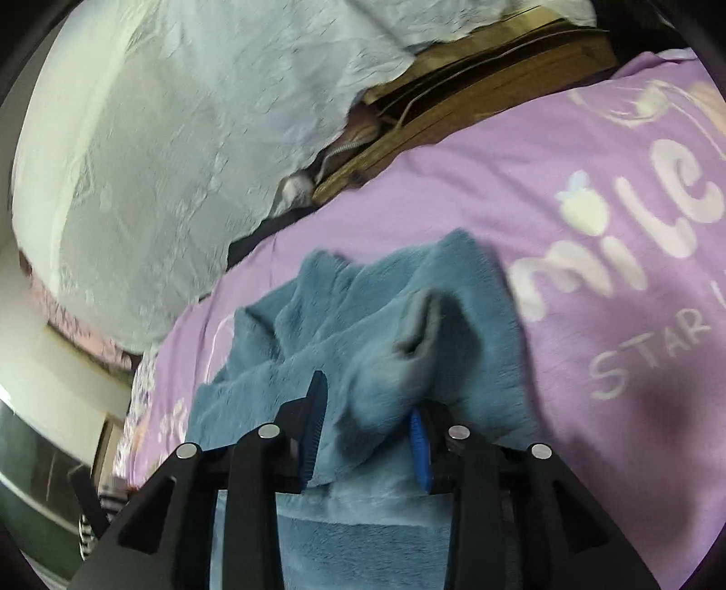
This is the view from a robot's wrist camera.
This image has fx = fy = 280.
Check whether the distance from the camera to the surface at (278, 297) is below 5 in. No.
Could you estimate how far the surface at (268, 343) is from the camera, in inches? 10.5 in.
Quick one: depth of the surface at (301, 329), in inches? 9.4 in.
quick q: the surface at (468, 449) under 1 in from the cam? No.
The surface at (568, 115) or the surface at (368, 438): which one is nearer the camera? The surface at (368, 438).
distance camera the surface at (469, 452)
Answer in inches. 2.6 in.
